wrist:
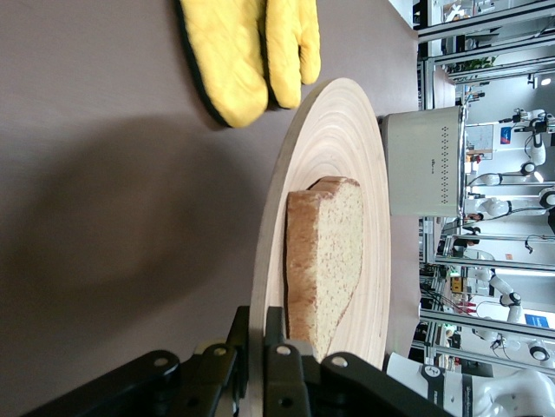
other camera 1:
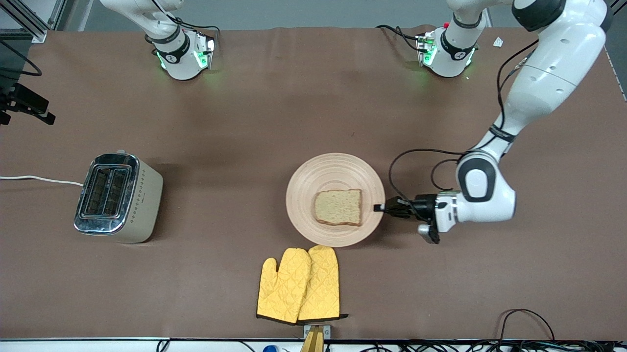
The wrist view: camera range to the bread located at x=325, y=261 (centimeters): 19
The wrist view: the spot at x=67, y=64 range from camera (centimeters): 19
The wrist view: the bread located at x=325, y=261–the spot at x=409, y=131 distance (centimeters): 66
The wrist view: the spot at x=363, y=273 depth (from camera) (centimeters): 31
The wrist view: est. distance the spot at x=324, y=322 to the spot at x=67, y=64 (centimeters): 21
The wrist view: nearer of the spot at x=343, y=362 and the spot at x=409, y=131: spot at x=343, y=362
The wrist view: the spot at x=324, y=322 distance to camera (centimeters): 20
